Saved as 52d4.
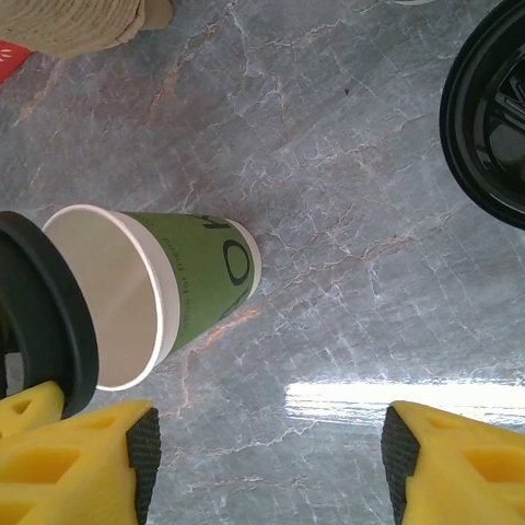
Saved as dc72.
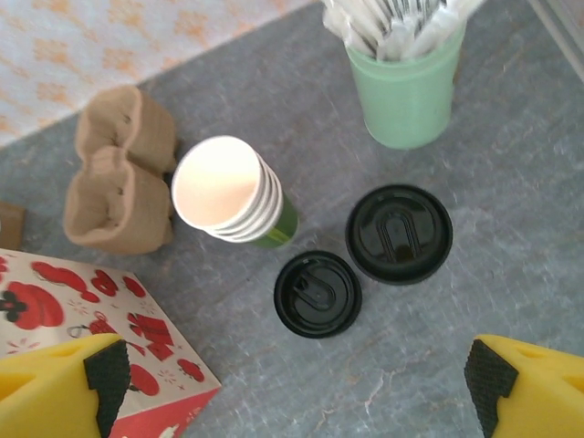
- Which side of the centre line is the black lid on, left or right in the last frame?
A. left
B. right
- B
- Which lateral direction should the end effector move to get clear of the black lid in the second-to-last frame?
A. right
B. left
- A
